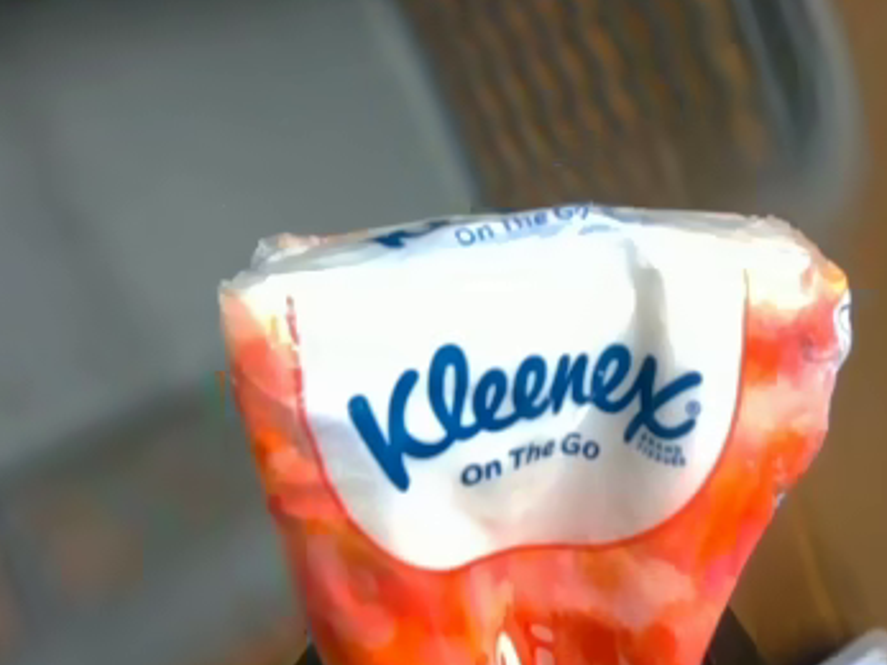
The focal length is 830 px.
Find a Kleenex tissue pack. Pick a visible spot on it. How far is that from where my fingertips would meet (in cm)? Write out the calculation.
Where the fingertips would meet: at (546, 635), depth ≈ 9.5 cm
Kleenex tissue pack: at (540, 433), depth ≈ 6.9 cm
Forward = object depth - fingertip depth = 6.9 - 9.5 = -2.6 cm
Right of the fingertips ≈ 0.0 cm
Down from the fingertips ≈ -2.6 cm
Distance = √(forward² + right² + down²) = √((-2.6)² + 0.0² + (-2.6)²) = 3.7 cm
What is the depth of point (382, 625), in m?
0.07
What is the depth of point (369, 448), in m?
0.06
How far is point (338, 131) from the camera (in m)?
0.49
